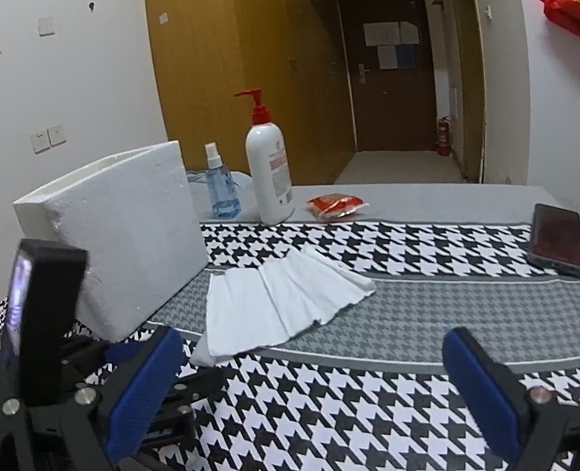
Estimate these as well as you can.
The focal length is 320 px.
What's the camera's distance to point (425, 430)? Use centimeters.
About 15.6 cm.
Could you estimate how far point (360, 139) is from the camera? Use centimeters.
About 380.3 cm.
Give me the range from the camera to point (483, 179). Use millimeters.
About 1820 mm.
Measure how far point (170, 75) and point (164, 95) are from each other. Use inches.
About 5.0 in.
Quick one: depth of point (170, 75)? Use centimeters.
About 151.4 cm.
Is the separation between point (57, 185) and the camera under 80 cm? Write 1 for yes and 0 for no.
1
